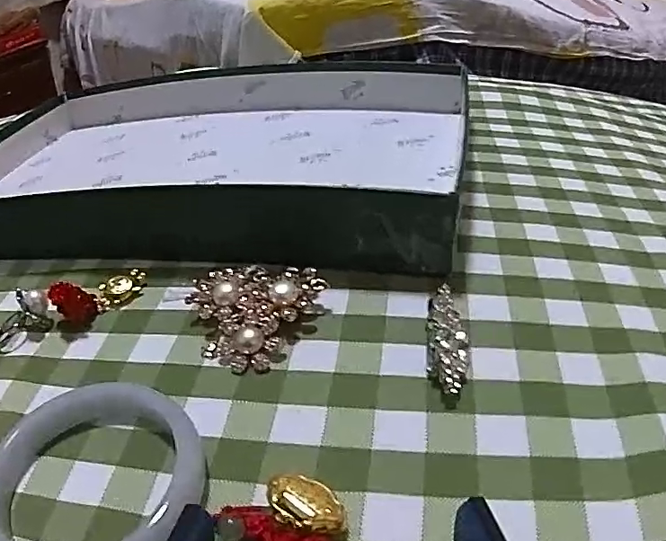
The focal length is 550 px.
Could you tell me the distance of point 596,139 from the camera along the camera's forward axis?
339mm

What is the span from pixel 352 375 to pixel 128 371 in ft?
0.248

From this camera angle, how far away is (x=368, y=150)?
31.5 cm

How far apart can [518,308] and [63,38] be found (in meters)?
2.538

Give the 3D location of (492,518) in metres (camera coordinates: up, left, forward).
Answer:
(-0.048, -0.032, 0.098)

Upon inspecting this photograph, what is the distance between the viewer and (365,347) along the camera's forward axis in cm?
17.7

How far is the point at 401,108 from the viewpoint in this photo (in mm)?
374

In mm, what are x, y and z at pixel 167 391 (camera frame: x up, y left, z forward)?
(-37, 52, 166)

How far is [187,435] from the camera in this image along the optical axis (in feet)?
0.458

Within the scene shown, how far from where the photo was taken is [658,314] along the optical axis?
18.4 centimetres

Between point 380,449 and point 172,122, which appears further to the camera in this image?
point 172,122

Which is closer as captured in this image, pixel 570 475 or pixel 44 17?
pixel 570 475

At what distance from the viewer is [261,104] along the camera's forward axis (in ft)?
1.302

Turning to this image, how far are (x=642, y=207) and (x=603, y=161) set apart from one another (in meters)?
0.063

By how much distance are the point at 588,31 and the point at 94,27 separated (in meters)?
1.402

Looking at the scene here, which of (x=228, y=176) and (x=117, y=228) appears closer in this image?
(x=117, y=228)

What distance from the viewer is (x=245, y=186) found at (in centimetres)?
20.0
